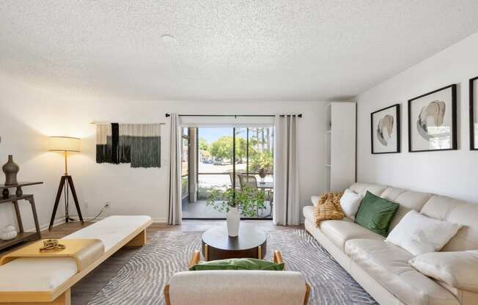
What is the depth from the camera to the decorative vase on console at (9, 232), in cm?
299.6
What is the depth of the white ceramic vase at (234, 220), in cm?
255.9
